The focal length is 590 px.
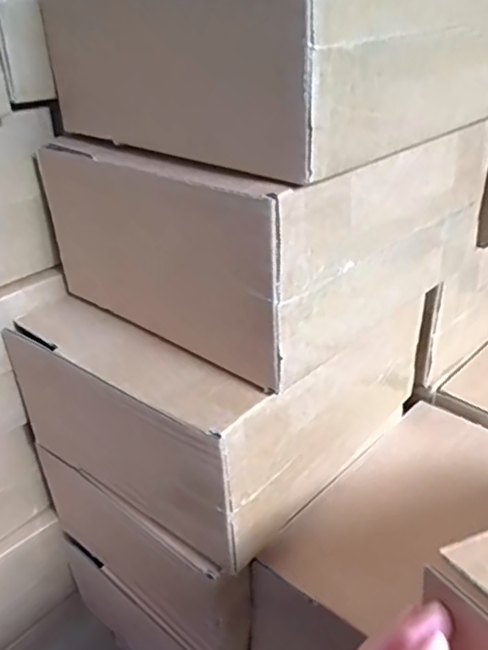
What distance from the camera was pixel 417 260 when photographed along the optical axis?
43.8 centimetres

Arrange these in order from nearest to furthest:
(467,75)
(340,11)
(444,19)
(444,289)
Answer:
(340,11) → (444,19) → (467,75) → (444,289)

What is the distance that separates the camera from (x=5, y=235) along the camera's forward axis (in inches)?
17.70

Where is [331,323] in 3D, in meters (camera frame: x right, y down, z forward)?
(0.057, -0.001, 0.381)

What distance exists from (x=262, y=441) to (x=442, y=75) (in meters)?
0.248

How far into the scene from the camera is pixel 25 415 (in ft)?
1.676

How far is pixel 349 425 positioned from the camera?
47.3 centimetres

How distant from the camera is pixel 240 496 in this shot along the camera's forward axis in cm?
37.1

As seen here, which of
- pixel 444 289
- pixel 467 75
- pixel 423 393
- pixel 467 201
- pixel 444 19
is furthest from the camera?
pixel 423 393

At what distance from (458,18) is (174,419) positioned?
0.291 m

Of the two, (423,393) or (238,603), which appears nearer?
(238,603)

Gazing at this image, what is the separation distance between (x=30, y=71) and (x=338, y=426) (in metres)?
0.339

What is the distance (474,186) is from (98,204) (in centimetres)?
28.6

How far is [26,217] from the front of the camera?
1.491ft

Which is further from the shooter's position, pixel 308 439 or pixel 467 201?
pixel 467 201

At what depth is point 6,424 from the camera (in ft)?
1.640

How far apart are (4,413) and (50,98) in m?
0.254

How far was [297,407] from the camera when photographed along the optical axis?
0.395 m

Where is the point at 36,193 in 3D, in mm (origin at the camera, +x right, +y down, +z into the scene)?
(-159, -100, 451)

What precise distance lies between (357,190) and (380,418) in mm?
241

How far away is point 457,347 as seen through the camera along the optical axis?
60.2 centimetres

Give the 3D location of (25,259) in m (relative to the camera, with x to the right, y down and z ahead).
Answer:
(-0.173, -0.052, 0.468)

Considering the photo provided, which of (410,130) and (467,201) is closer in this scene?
(410,130)
